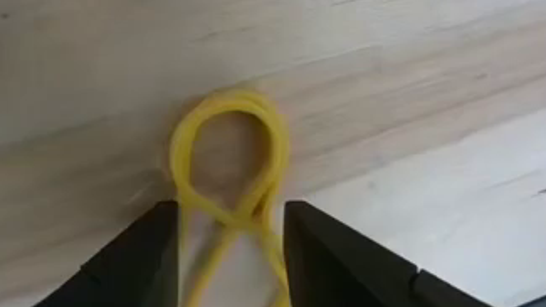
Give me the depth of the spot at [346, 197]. approx. 13.5cm
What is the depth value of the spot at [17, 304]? approx. 10.9cm
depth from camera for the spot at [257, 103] approx. 10.7cm
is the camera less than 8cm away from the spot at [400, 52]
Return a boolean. false
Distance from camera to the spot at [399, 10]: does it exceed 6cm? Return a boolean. true
